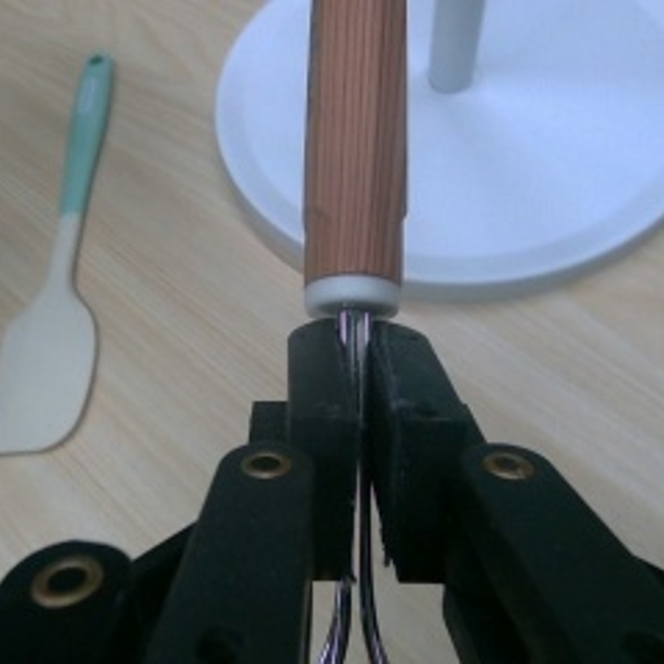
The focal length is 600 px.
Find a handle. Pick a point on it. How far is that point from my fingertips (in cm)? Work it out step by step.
Where the fingertips would meet: at (347, 377), depth ≈ 11.2 cm
Handle: at (352, 153), depth ≈ 9.6 cm
Ahead = object depth - fingertip depth = 9.6 - 11.2 = -1.6 cm
Right of the fingertips ≈ 0.0 cm
Down from the fingertips ≈ -3.7 cm
Straight-line distance = sqrt(ahead^2 + right^2 + down^2) = sqrt((-1.6)^2 + 0.0^2 + (-3.7)^2) = 4.0 cm
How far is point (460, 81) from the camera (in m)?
0.247
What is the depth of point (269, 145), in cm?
25.5
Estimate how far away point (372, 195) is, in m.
0.096
